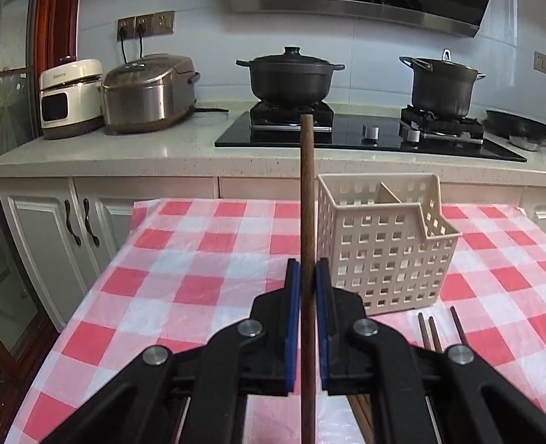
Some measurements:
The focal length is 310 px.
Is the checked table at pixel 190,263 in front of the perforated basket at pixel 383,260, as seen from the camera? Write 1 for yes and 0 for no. 0
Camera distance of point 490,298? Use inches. 13.0in.
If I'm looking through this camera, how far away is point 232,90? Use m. 1.065m.
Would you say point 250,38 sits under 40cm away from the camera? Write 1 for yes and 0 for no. 0
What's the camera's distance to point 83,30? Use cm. 94.1cm.
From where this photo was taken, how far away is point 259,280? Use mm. 401mm.
